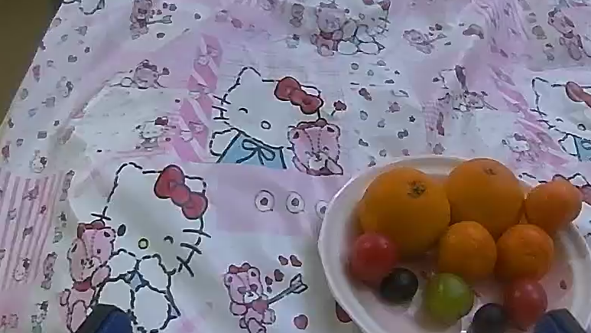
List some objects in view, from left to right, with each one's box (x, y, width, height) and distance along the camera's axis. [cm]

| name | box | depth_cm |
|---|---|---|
| red tomato | [349, 233, 50, 53] | 28.6 |
| orange fruit | [357, 168, 93, 89] | 30.2 |
| dark purple fruit | [378, 268, 41, 37] | 29.6 |
| green fruit | [425, 273, 50, 52] | 28.3 |
| orange fruit | [437, 221, 61, 62] | 29.5 |
| orange fruit | [446, 158, 78, 81] | 31.9 |
| orange fruit | [496, 224, 60, 58] | 29.8 |
| red tomato | [505, 278, 43, 52] | 28.0 |
| orange fruit | [524, 176, 59, 57] | 31.1 |

